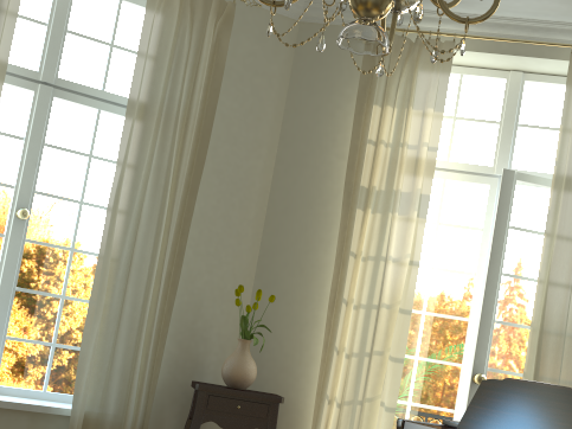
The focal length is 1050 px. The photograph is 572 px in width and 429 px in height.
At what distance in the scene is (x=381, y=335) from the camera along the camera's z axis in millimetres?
6213

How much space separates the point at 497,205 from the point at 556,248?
0.50 metres

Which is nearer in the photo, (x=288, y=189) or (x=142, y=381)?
(x=142, y=381)

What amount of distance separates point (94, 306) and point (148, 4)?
176cm

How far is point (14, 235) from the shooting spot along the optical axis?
6.19 meters

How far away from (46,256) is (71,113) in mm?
875

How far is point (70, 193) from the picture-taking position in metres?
6.40

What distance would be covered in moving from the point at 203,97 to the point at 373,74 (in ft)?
3.48

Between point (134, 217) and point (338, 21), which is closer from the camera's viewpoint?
point (134, 217)

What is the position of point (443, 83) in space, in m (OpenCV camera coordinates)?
(0.95, -0.79, 6.35)

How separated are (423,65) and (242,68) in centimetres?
113

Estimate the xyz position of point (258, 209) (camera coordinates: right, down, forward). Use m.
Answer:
(-0.17, -0.03, 6.66)

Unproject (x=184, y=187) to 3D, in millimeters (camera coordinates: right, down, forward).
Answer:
(-601, -156, 6266)

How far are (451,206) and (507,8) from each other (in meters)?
1.28

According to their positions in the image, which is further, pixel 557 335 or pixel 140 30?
pixel 140 30

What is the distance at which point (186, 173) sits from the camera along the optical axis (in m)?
6.28

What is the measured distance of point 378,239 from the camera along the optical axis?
628 cm

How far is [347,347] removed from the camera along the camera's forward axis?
20.3ft

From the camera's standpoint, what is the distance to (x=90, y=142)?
647 cm

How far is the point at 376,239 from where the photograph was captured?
628 centimetres

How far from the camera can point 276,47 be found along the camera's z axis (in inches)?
266
